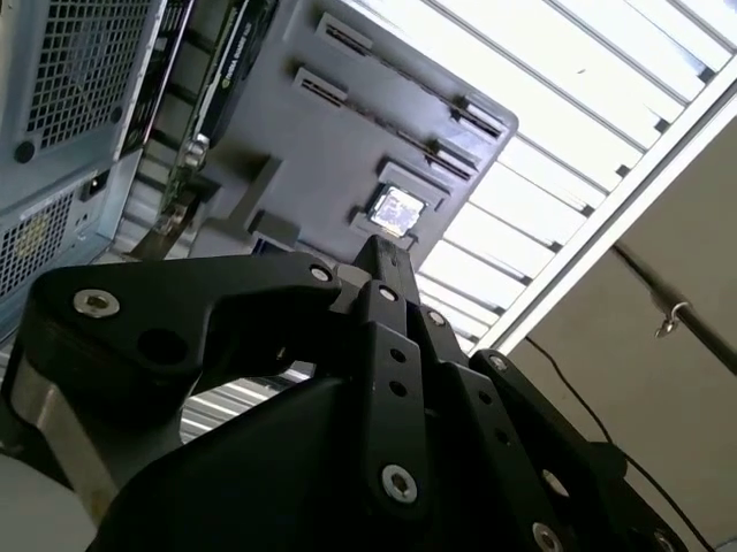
Operator: Give the 3D distance separating pixel (689, 288) and pixel (30, 109).
(A) 110 centimetres
(B) 500 centimetres
(C) 182 centimetres
(D) 302 centimetres
Robot: (A)
Operator: I want the depth gap: how far behind pixel (281, 165) is pixel (689, 288)?
(A) 26 centimetres
(B) 58 centimetres
(C) 39 centimetres
(D) 86 centimetres
Robot: (B)
Operator: What is the distance between the camera and pixel (59, 386)?
(A) 7 centimetres
(B) 23 centimetres
(C) 42 centimetres
(D) 12 centimetres
Robot: (A)
Operator: Which is at less depth: pixel (291, 439) or pixel (661, 54)?
(A) pixel (291, 439)
(B) pixel (661, 54)
Robot: (A)
Operator: What's the distance from my viewpoint to pixel (278, 169)?
(A) 16 centimetres
(B) 34 centimetres
(C) 3 centimetres
(D) 7 centimetres
Robot: (B)
